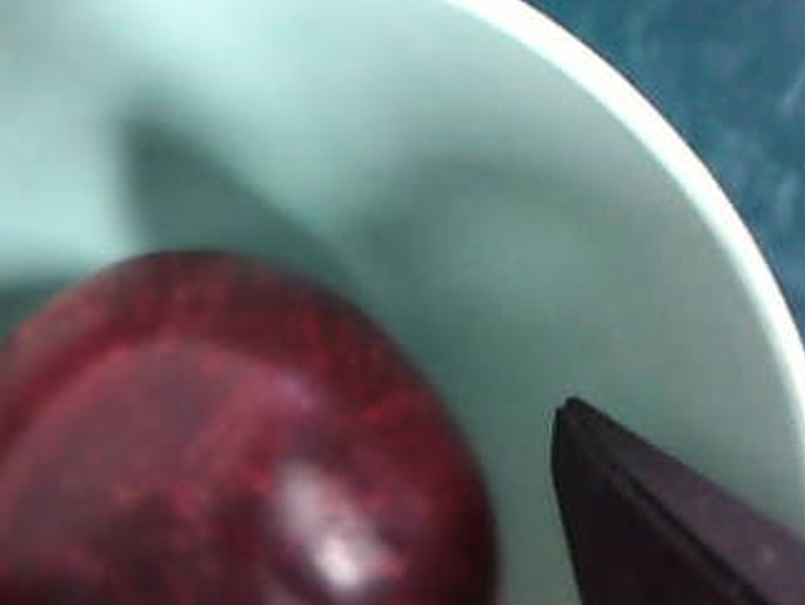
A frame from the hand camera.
Where in the image do you see the plum, and how far from the camera (in inches)? It may not be in the frame, in which case answer "None".
=> (201, 520), 3.8 inches
